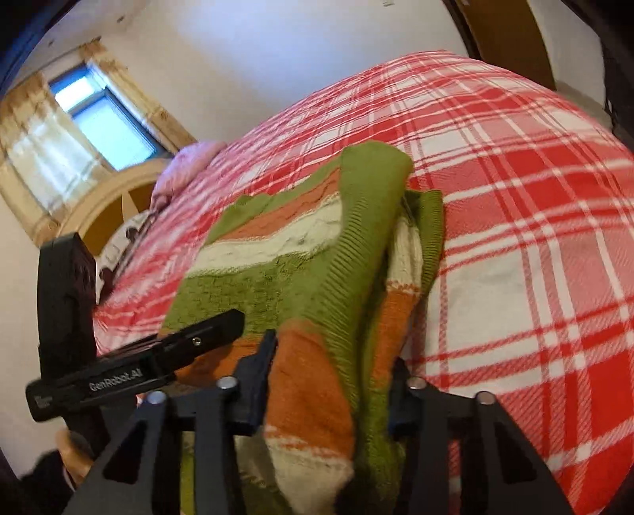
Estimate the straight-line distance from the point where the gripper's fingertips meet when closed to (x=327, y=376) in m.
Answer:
0.047

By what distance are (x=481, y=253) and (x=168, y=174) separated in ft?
5.392

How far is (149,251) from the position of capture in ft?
2.309

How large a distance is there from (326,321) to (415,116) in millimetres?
291

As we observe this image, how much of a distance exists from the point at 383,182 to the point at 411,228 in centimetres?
3.0

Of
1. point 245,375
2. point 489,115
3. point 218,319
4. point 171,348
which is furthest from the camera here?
point 489,115

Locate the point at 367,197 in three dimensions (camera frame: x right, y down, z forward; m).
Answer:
(0.025, -0.039, 0.122)

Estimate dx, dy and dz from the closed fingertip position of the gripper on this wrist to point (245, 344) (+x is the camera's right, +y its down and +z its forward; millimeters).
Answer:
(-44, 5, 4)

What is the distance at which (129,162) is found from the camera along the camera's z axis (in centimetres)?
143.1

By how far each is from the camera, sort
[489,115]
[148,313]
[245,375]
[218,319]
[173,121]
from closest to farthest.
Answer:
[245,375]
[218,319]
[489,115]
[148,313]
[173,121]

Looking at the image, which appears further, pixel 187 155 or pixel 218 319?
pixel 187 155

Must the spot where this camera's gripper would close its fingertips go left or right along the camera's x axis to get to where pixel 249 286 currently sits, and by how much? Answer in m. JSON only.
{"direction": "left", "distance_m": 0.045}

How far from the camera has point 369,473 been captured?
7.2 centimetres

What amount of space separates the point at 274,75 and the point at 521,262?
232.7 centimetres

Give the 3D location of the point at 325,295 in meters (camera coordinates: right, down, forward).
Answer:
(0.002, 0.009, 0.099)

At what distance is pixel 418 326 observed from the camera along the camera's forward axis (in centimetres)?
11.1

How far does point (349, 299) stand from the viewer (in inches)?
3.84

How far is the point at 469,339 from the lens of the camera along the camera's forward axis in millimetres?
92

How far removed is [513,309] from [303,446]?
10.4cm

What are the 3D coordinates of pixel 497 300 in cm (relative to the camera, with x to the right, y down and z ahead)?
(8.4, 1.3, 9.3)

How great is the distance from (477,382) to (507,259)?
6.5 centimetres

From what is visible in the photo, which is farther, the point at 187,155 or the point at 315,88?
the point at 315,88

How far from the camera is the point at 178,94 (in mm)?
1578

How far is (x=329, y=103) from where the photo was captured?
22.25 inches

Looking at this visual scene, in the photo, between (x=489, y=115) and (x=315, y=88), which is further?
(x=315, y=88)

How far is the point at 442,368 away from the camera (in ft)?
0.304

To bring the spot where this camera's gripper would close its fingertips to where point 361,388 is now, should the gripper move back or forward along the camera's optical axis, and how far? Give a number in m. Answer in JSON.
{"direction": "back", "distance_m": 0.043}
